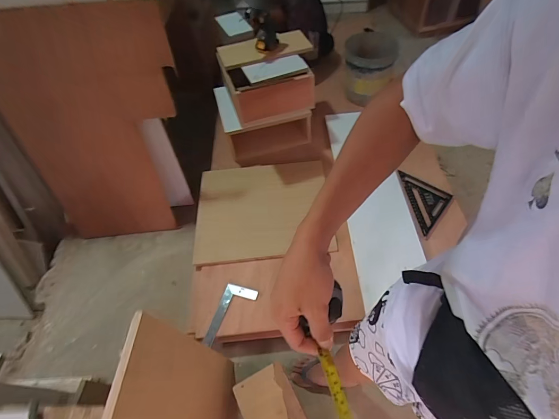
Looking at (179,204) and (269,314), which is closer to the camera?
(269,314)

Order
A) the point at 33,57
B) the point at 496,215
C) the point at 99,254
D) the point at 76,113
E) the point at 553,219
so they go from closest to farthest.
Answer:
the point at 553,219, the point at 496,215, the point at 33,57, the point at 76,113, the point at 99,254

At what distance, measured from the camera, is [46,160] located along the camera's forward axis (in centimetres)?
167.7

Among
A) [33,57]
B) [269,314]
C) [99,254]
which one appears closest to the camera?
[269,314]

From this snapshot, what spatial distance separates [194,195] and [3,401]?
43.85 inches

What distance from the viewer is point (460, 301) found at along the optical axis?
0.359m

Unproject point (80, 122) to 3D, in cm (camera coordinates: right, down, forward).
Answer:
(-89.3, -39.6, 151.6)

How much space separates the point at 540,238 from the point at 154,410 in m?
1.037

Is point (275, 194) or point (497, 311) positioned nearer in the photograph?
point (497, 311)

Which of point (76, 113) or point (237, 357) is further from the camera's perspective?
point (76, 113)

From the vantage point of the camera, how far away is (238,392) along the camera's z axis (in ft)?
3.581

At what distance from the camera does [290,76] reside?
4.999ft

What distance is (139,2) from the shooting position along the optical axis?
116.5 centimetres

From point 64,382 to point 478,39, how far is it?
5.497ft

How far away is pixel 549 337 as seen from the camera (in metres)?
0.265

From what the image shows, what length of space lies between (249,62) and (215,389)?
1424 mm

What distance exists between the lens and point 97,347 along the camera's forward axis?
4.533ft

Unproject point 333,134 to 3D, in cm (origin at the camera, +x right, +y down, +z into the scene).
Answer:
(32.3, -44.2, 183.3)

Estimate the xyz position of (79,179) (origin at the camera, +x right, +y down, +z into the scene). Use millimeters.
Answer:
(-997, -151, 1687)

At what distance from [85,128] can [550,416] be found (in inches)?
70.23

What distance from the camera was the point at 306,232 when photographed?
35.1cm

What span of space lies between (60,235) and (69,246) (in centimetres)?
7.8

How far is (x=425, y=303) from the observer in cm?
45.2
